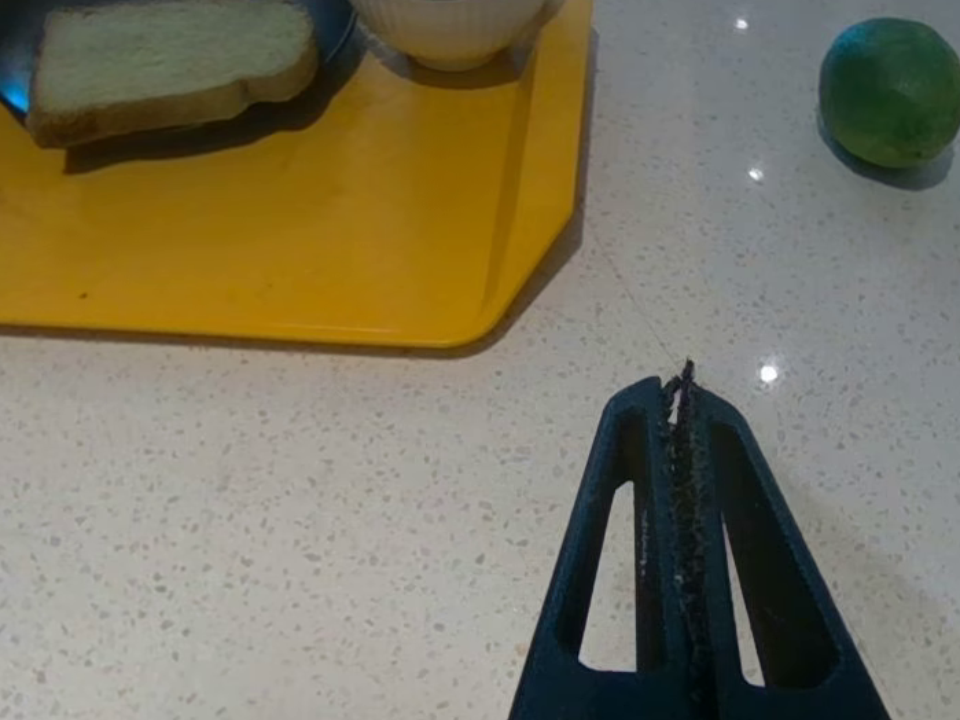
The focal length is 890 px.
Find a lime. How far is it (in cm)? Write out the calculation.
Pixel: (893, 87)
Opposite edges: (894, 18), (894, 168)
Apparent size = 168 - 18 = 150 px
Actual size: about 6.8 cm
Depth = focal length * actual size / apparent size = 890 * 6.8 / 150 = 40.3 cm
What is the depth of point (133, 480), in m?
0.348
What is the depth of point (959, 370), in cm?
38.4
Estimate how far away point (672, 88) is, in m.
0.472
